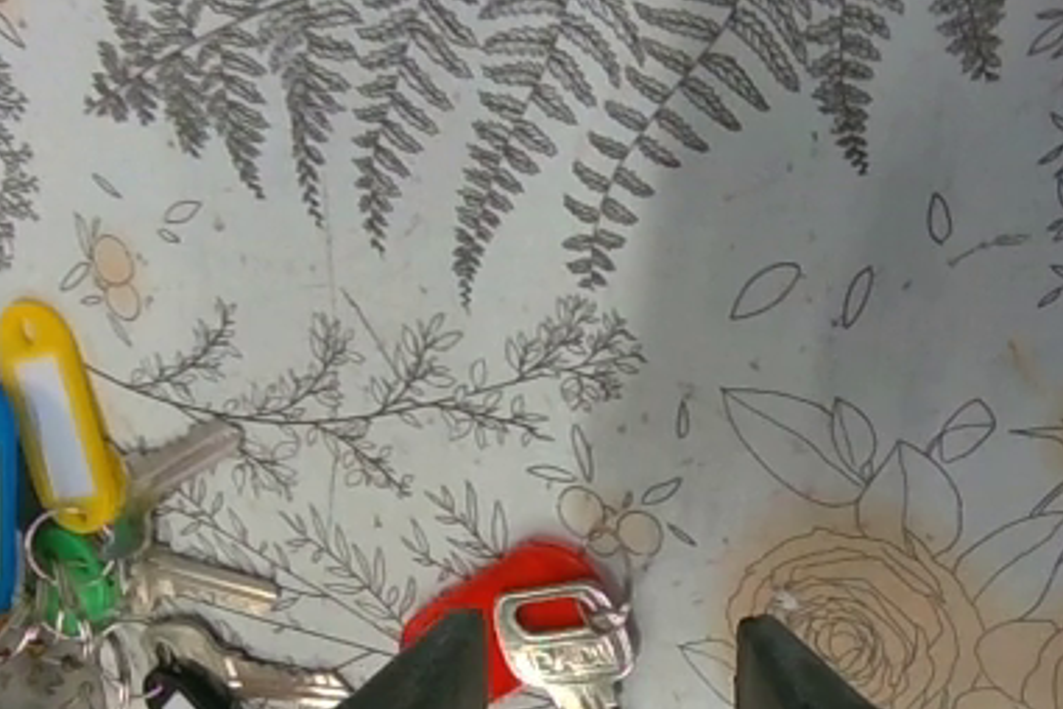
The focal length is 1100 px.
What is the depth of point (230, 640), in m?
0.23
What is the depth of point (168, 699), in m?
0.24
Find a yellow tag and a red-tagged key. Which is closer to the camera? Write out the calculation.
Yellow tag: at (82, 478), depth: about 22.7 cm
Red-tagged key: at (534, 562), depth: about 18.8 cm
Comparison: 18.8 < 22.7
Closer to the camera: red-tagged key
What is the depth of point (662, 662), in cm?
18.8
